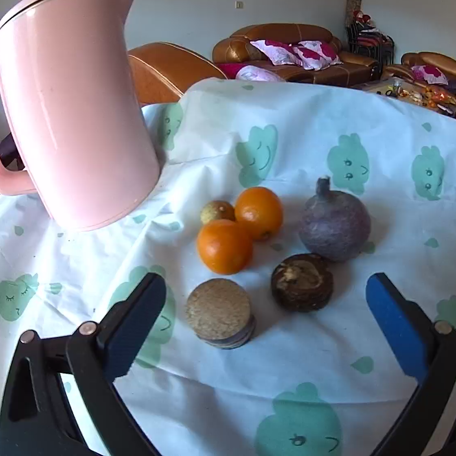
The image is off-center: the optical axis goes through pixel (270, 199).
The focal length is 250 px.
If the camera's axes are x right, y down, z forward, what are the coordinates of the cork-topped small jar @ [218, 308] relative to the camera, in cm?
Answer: -2.3, 5.1, 11.6
